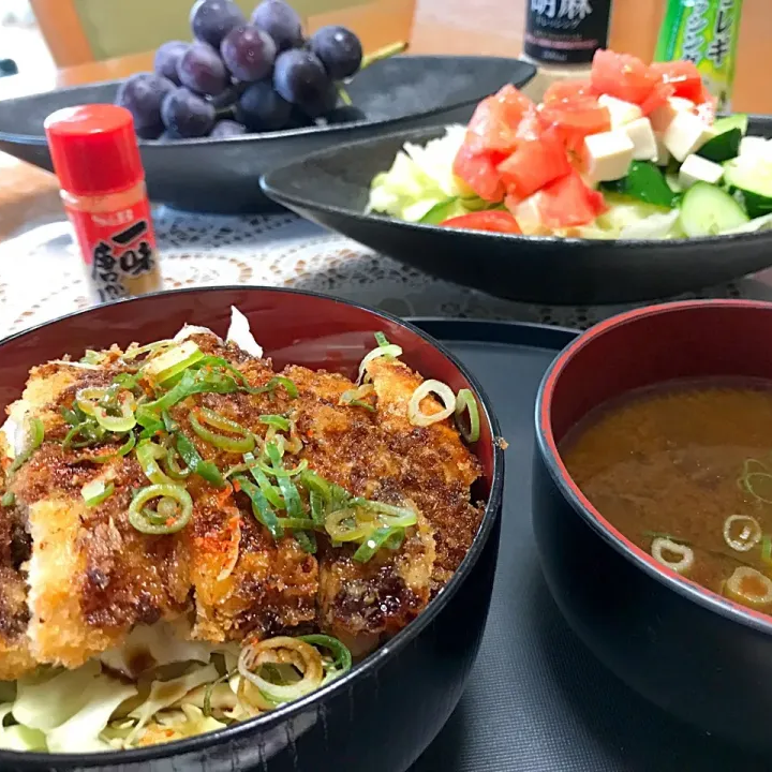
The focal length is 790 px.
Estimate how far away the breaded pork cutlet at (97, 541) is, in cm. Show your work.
Opposite edges: (34, 368), (119, 642)
True size ≈ 5.1 cm
Size in the image = √((119 - 34)² + (642 - 368)²) = 287 px
Distance from the camera = focal length · true size / size in the image = 790 · 5.1 / 287 = 14.0 cm
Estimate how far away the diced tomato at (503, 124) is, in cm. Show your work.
Opposite edges: (511, 85), (477, 154)
True size ≈ 3.4 cm
Size in the image = √((511 - 477)² + (154 - 85)²) = 77 px
Distance from the camera = focal length · true size / size in the image = 790 · 3.4 / 77 = 34.9 cm
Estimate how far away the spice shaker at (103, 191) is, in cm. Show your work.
Opposite edges: (84, 104), (126, 298)
True size ≈ 6.6 cm
Size in the image = √((126 - 84)² + (298 - 104)²) = 198 px
Distance from the camera = focal length · true size / size in the image = 790 · 6.6 / 198 = 26.3 cm
